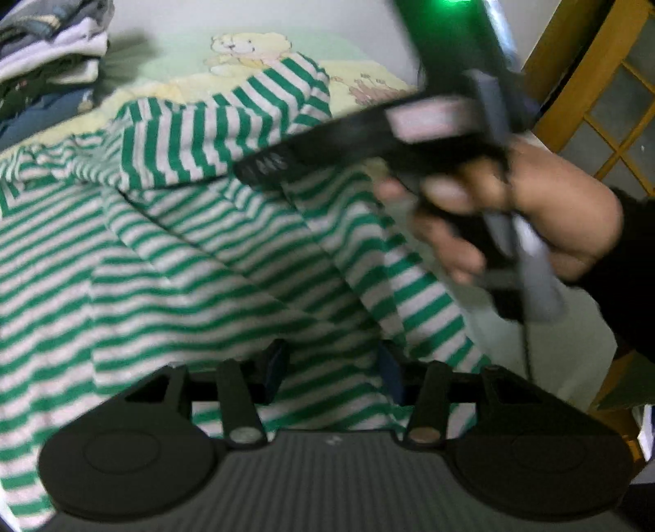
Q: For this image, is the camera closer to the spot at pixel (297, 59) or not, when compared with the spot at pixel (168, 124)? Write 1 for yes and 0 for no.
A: 0
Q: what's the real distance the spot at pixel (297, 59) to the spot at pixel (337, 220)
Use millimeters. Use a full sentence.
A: distance from the spot at pixel (297, 59) to the spot at pixel (337, 220) is roughly 169 mm
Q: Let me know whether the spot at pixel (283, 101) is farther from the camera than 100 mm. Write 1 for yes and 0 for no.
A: 1
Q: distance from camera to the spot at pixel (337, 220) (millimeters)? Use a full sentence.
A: The z-distance from the camera to the spot at pixel (337, 220) is 201 mm.
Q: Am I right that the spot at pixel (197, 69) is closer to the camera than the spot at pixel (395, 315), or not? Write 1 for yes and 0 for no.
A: 0
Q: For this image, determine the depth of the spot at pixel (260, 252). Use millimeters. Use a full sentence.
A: The camera sees the spot at pixel (260, 252) at a depth of 185 mm.
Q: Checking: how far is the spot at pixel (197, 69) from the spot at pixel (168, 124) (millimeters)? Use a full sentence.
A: The Euclidean distance from the spot at pixel (197, 69) to the spot at pixel (168, 124) measures 243 mm.
